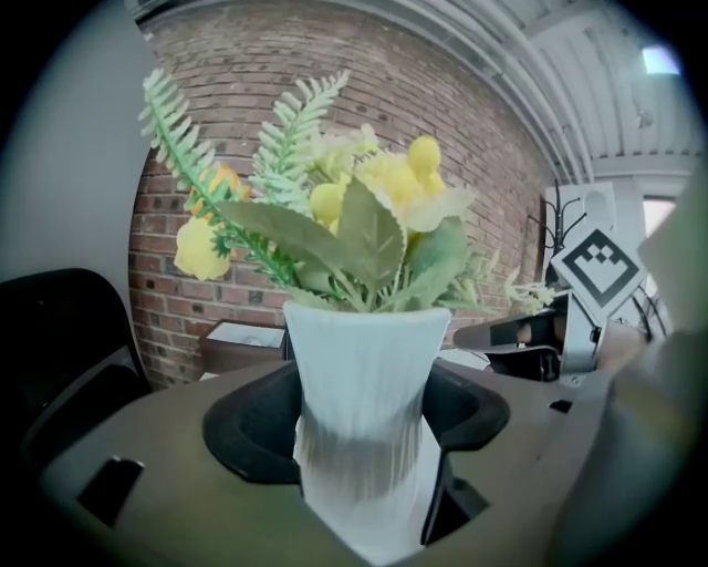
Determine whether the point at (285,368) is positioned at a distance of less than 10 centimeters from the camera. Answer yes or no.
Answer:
Yes.
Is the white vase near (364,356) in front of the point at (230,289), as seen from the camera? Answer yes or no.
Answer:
Yes.
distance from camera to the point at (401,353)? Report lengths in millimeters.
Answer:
50 millimeters.
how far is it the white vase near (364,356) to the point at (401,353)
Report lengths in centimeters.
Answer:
1.2 centimeters.
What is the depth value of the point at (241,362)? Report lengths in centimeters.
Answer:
31.1 centimeters.
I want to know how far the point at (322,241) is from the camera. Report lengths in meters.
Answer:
0.054 meters.
